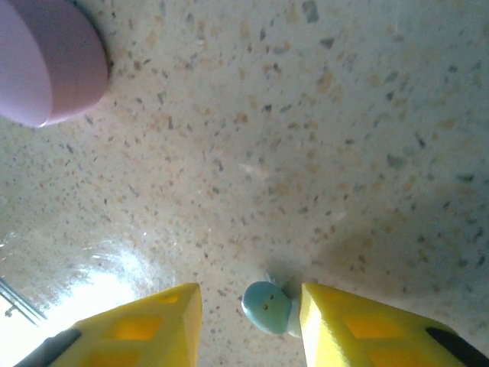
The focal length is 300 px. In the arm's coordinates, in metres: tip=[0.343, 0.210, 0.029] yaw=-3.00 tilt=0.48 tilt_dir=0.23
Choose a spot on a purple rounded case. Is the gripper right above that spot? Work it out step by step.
Purple rounded case: pixel (46, 61)
Spot straight below the gripper: (274, 259)
Gap right in the picture: about -0.059 m
Gap up in the picture: about 0.067 m
Picture right, in the arm's axes = (cos(yaw), sin(yaw)) = (cos(-3.00), sin(-3.00)) = (-0.990, -0.141)
Picture up, in the arm's axes = (-sin(yaw), cos(yaw)) = (0.141, -0.990)
Move = gap right * picture right + gap up * picture up = -0.059 * (-0.990, -0.141) + 0.067 * (0.141, -0.990) = (0.068, -0.058) m
Target = tip + move = (0.343, 0.210) + (0.068, -0.058) = (0.411, 0.152) m
Distance to move = sqrt(0.068^2 + (-0.058)^2) = 0.089 m
Lined up (within 0.02 m)? 0.089 >= 0.02, so no
